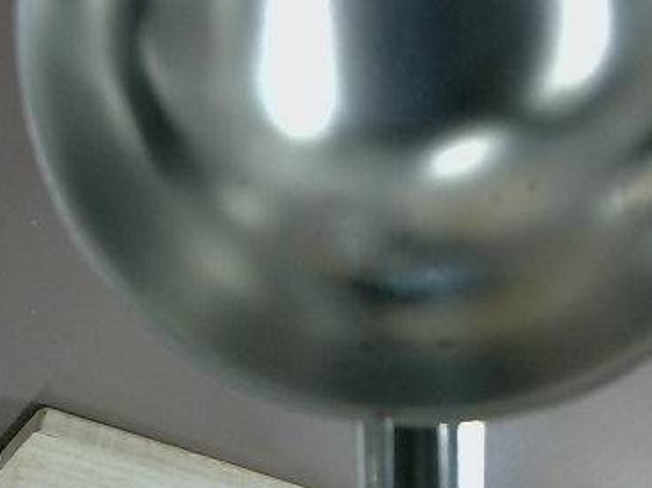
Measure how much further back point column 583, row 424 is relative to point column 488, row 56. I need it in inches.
15.9 inches
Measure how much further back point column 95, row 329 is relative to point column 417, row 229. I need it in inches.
13.1 inches
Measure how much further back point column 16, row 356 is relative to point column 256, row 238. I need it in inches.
13.7 inches
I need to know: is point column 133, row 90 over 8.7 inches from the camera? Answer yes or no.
no
